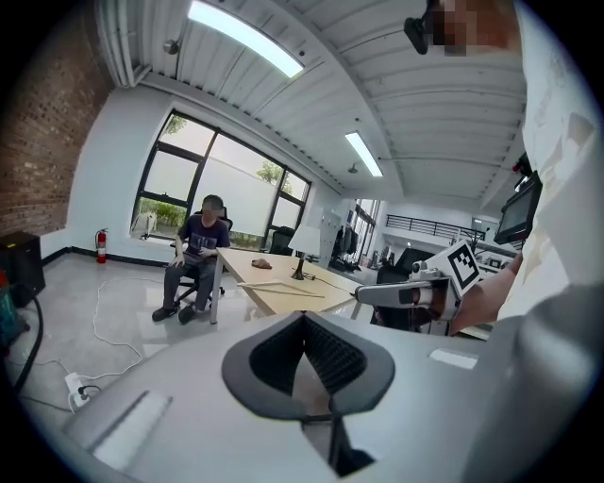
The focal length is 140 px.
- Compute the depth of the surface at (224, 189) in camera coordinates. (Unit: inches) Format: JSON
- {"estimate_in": 96.9}
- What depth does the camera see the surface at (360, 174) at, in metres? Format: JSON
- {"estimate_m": 3.122}
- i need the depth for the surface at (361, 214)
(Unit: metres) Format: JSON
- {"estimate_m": 4.731}
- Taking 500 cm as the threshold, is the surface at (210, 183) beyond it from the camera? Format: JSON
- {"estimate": false}
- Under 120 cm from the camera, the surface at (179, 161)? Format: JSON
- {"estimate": false}
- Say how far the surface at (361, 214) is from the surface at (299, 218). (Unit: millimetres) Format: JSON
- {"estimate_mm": 2392}
